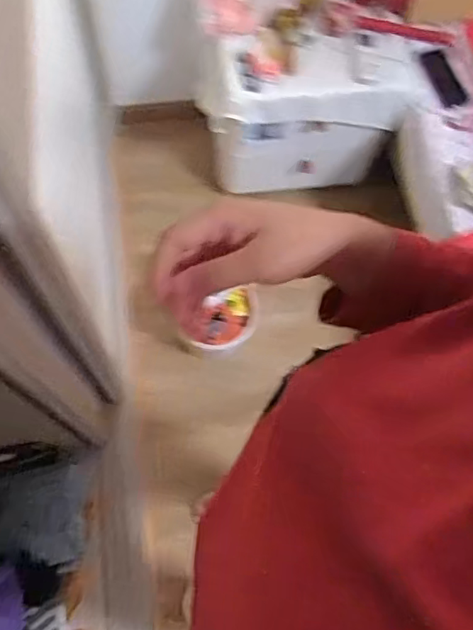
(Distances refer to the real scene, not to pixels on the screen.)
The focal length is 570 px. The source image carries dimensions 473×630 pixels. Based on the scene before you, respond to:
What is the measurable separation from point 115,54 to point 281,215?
138.2 cm

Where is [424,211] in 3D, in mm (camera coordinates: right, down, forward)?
(397, -221, 1201)

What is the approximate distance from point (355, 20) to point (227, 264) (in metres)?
1.184

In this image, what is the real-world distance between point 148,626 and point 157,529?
0.182 metres

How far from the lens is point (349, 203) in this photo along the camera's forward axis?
1611 mm

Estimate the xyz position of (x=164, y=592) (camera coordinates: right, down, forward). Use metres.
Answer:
(-0.152, 0.576, 1.243)

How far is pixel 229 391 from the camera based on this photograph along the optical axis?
4.619 ft

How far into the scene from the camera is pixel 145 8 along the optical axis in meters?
1.388

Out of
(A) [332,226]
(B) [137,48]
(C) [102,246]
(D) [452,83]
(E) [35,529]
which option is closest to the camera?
(A) [332,226]

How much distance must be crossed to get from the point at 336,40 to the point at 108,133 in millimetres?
786

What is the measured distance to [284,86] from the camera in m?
1.225

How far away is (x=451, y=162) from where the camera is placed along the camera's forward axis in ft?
4.085

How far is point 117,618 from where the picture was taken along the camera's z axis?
1166 mm

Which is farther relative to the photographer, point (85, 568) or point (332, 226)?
point (85, 568)

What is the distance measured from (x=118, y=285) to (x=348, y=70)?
843mm

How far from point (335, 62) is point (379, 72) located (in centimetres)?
10.3

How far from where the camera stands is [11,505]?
44.05 inches

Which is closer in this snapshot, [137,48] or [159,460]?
[159,460]

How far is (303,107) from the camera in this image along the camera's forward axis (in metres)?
1.246

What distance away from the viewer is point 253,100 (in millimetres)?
1215

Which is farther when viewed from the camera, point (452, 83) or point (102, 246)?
point (102, 246)

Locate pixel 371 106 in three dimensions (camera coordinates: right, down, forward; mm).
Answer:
(309, -480, 1281)

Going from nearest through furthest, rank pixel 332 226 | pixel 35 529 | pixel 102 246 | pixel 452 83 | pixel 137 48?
pixel 332 226 → pixel 35 529 → pixel 452 83 → pixel 137 48 → pixel 102 246
